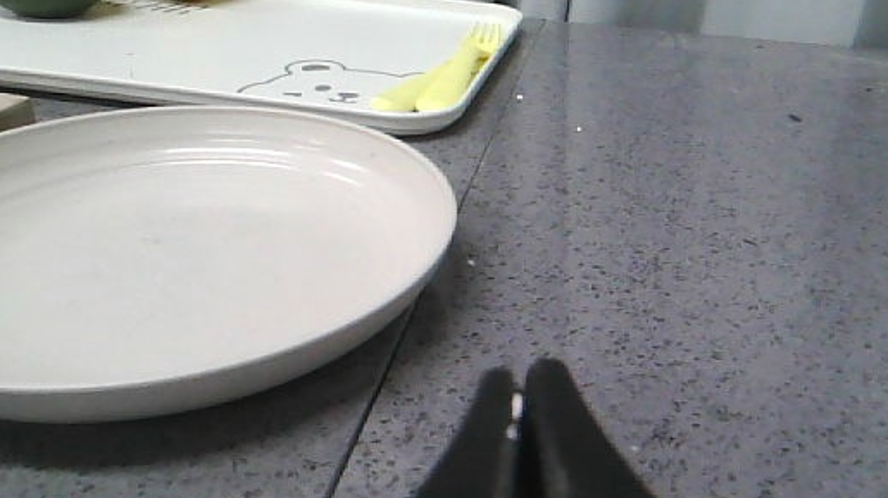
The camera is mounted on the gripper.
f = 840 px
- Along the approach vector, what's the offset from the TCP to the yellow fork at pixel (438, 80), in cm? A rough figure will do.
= 38
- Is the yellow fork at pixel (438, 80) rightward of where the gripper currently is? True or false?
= false
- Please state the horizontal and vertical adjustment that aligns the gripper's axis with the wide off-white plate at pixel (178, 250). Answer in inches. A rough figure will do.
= 5 left, 2 down
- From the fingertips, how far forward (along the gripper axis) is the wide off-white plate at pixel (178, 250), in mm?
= 185
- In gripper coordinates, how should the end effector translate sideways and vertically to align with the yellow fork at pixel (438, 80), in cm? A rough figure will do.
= 5 left, 3 down
